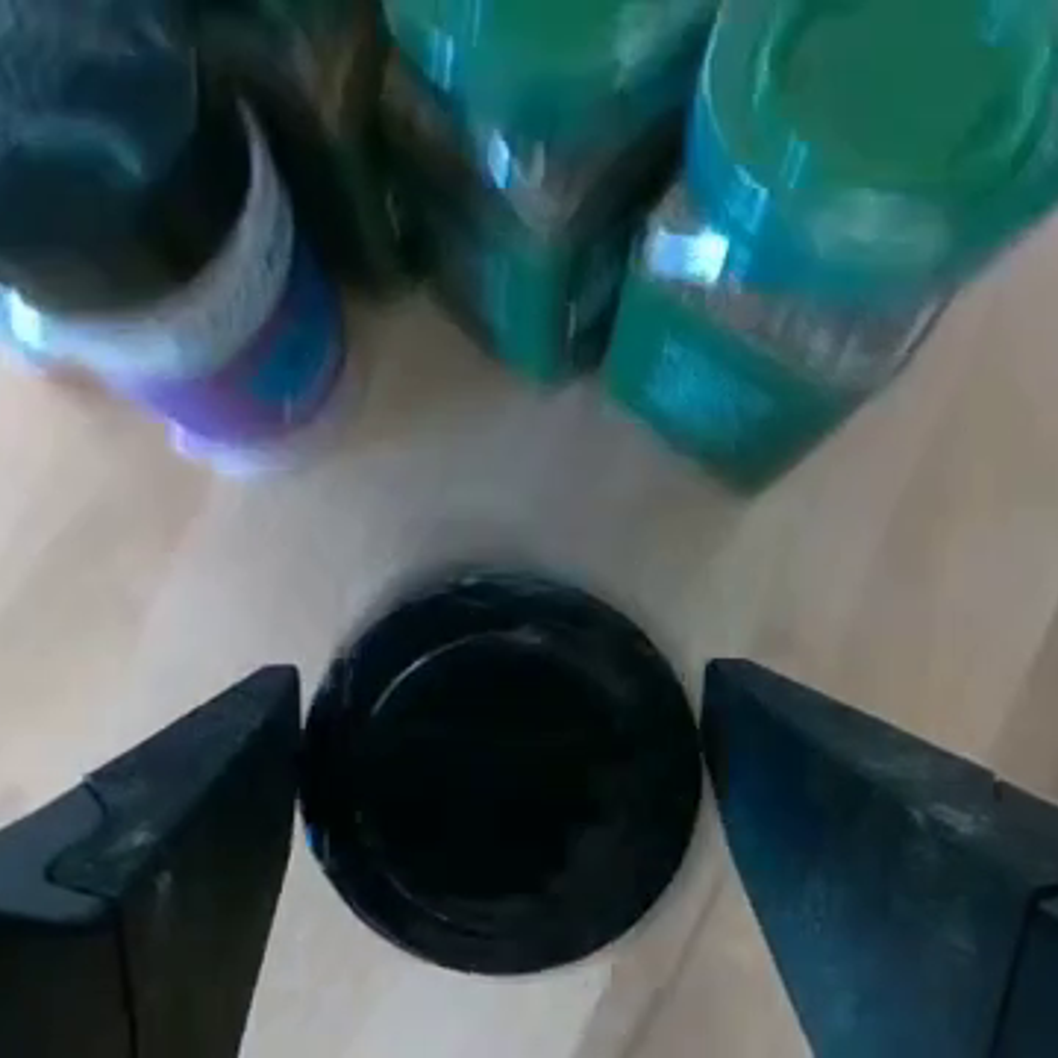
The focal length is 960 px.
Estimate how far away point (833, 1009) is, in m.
0.079
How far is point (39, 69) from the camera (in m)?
0.112
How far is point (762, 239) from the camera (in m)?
0.111
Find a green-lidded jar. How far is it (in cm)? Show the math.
Location: (742, 368)
Edges: (622, 300), (863, 400)
Span in pixels = √((863 - 622)² + (400 - 300)²) = 261 px
Real span ≈ 4.0 cm
Depth = focal length · real span / span in pixels = 960 · 4.0 / 261 = 14.7 cm
